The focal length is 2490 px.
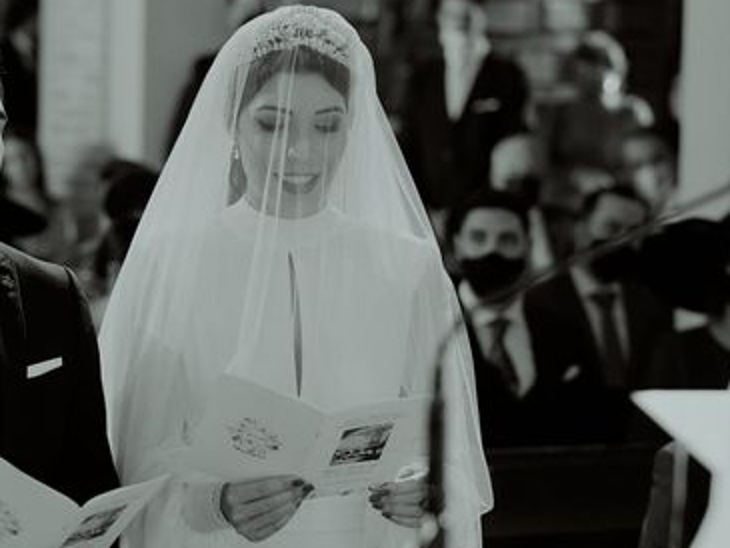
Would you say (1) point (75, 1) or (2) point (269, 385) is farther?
(1) point (75, 1)

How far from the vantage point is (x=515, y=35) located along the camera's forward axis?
2026 centimetres

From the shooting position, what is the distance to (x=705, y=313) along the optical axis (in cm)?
763

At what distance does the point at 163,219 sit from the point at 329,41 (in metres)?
0.45

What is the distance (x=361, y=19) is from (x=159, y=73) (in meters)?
7.84

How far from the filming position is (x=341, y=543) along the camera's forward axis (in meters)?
4.48

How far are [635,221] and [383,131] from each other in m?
4.88

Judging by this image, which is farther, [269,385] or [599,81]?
[599,81]

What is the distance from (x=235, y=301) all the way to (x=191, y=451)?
402 mm

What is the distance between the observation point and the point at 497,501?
621 centimetres

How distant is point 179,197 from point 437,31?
12.7 metres

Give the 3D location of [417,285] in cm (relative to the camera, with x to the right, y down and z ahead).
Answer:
(10, 2, 458)

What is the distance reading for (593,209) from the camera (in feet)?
32.2

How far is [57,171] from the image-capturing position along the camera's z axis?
1446 centimetres

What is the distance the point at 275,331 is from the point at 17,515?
91cm

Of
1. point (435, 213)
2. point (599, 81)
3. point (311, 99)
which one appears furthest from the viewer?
point (599, 81)

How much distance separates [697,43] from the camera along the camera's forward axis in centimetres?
1027

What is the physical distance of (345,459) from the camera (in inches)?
166

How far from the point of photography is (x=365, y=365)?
4.52 metres

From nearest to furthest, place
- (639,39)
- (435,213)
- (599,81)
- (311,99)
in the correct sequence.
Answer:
(311,99) → (435,213) → (599,81) → (639,39)

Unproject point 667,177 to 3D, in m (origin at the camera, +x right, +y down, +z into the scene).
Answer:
(1.61, -0.52, 13.30)

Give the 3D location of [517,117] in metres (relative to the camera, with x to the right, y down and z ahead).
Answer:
(0.81, -0.84, 13.29)

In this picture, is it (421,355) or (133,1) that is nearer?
(421,355)
